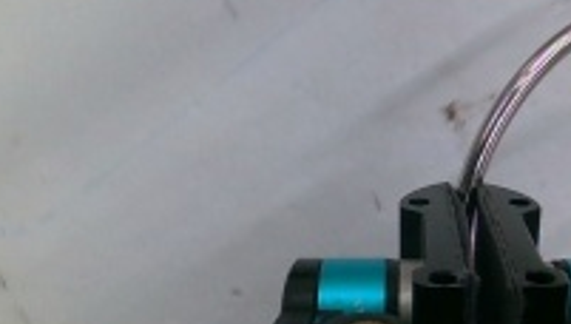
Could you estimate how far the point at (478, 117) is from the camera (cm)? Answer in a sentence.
The camera sees the point at (478, 117) at a depth of 14.2 cm.
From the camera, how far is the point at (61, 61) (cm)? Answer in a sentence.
From the viewpoint of this photo, the point at (61, 61) is 16.1 cm away.
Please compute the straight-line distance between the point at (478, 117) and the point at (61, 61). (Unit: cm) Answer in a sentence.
The 3D distance between the point at (478, 117) and the point at (61, 61) comes to 10.0 cm.
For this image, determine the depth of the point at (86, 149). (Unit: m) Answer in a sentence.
From where the picture was taken, the point at (86, 149) is about 0.158 m away.
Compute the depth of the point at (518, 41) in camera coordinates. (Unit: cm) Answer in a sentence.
Looking through the camera, the point at (518, 41) is about 14.2 cm away.
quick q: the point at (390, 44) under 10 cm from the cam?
no
